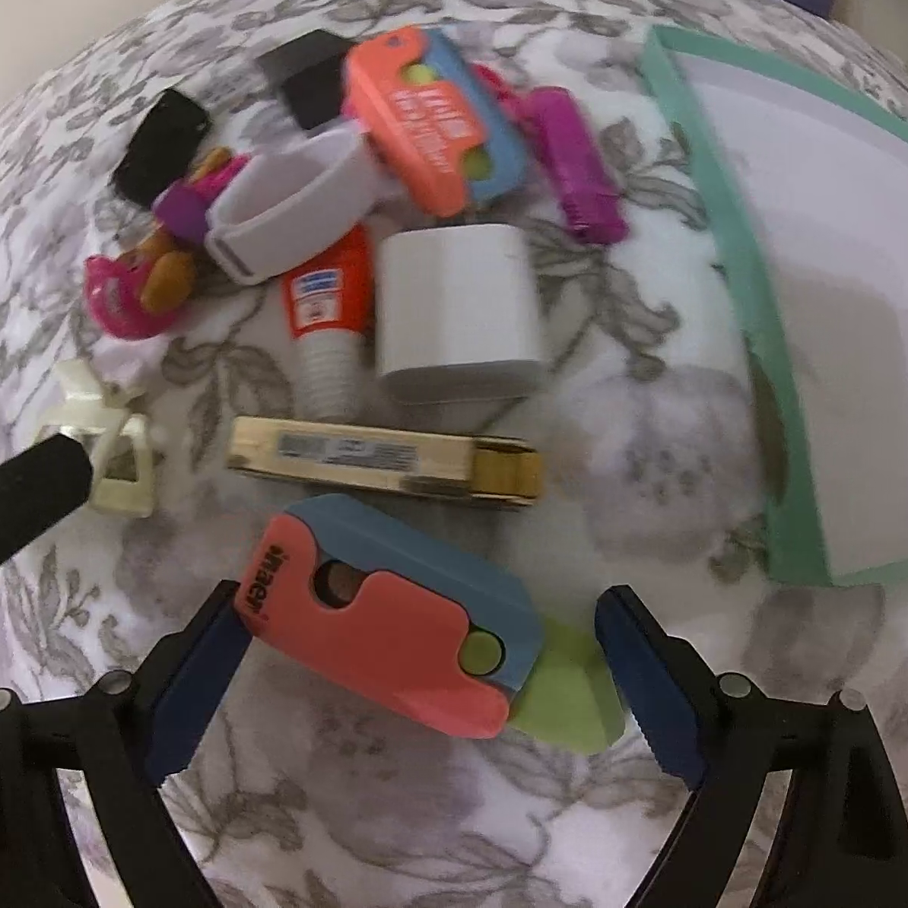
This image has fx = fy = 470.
the gold bar how wide
In inches, please. Answer in JSON.

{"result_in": 0.6}

Estimate, in the real 3D scene, the distance from the gold bar near (x=439, y=466) to the white charger near (x=459, y=325). In inches, please. Answer in JSON.

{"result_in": 1.3}

